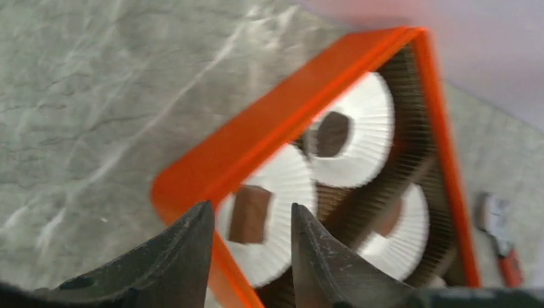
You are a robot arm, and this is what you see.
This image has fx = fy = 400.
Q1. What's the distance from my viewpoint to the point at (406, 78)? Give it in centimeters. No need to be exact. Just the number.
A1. 29

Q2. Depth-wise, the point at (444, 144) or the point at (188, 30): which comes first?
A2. point at (188, 30)

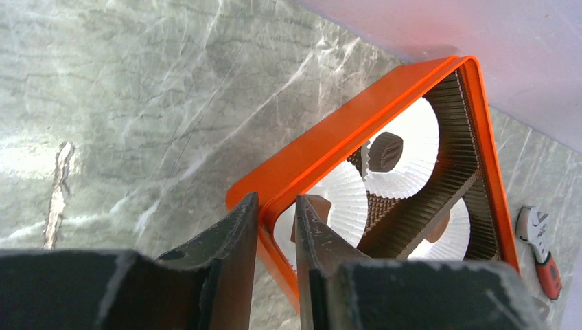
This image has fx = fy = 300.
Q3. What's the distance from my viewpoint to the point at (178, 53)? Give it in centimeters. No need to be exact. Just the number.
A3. 17

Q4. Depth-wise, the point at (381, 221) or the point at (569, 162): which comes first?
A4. point at (381, 221)

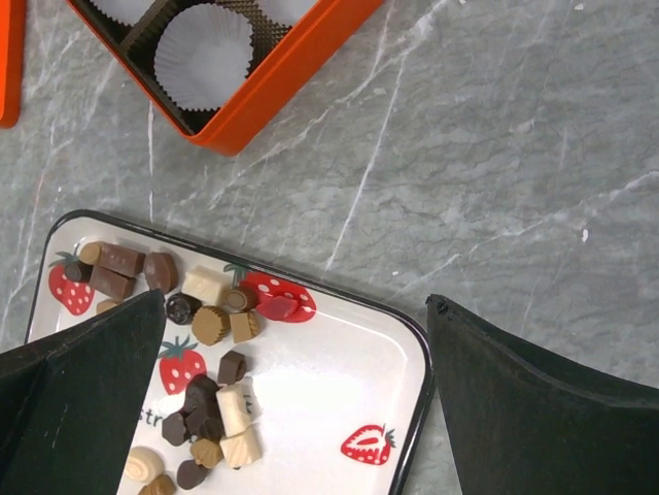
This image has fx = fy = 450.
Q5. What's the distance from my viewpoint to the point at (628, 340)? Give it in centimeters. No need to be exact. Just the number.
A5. 30

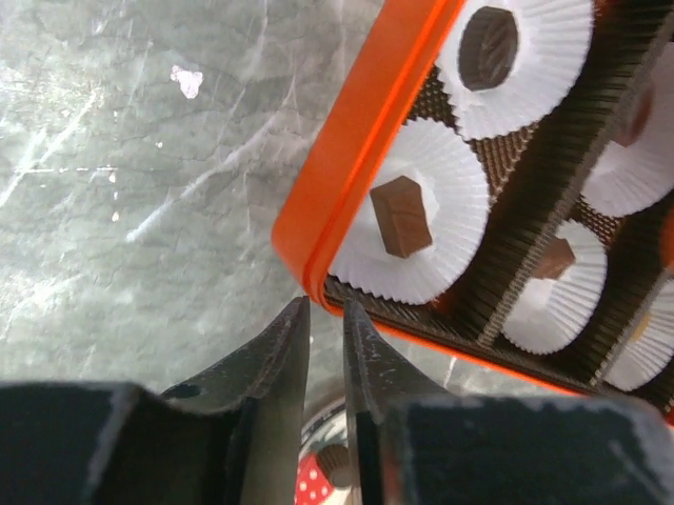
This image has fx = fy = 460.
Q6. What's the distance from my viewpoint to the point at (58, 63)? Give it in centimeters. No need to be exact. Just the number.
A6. 16

